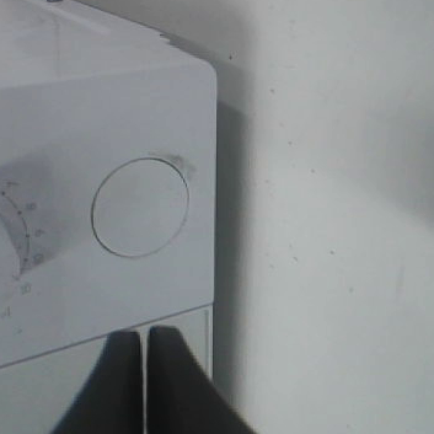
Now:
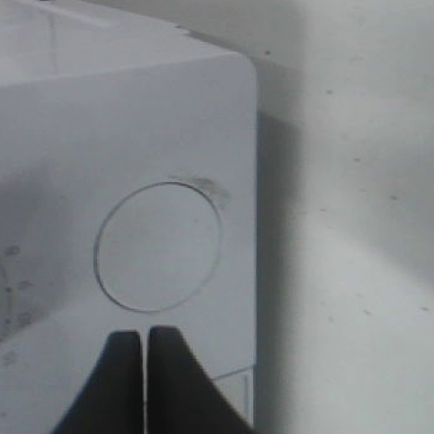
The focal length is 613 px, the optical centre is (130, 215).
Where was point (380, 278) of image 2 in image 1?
[305, 232]
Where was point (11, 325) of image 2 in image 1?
[29, 262]
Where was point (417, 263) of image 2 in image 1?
[327, 220]
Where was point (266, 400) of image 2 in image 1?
[226, 336]
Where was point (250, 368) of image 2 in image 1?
[210, 304]
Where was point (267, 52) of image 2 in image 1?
[228, 58]
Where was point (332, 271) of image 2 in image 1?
[273, 229]
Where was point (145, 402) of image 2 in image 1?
on the gripper
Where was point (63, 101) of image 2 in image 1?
[70, 96]
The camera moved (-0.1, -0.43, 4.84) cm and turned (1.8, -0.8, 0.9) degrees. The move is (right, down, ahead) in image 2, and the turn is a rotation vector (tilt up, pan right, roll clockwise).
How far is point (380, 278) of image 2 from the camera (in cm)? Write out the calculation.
Same point in image 1: (305, 232)
Lens distortion: small
Without the rotation = (305, 232) rotated by (-1.8, 0.8, -0.9) degrees = (315, 249)
Shift in x = 315 - 380 = -65 px
Pixels from centre = 315 - 130 = 185 px
Depth = (focal length × move right - pixels from centre × move ahead) / shift = (613 × (-0.1) - 185 × 4.84) / (-65) = (-61.3 - 895.4) / (-65) = -956.7 / (-65) = 14.7 cm
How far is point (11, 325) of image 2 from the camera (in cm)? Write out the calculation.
Same point in image 1: (29, 262)
Lens distortion: small
Without the rotation = (29, 262) rotated by (-1.8, 0.8, -0.9) degrees = (38, 283)
Shift in y = 283 - 325 = -42 px
Pixels from centre = 283 - 215 = 68 px
Depth = (focal length × move down - pixels from centre × move ahead) / shift = (613 × (-0.43) - 68 × 4.84) / (-42) = (-263.59 - 329.12) / (-42) = -592.71 / (-42) = 14.1 cm
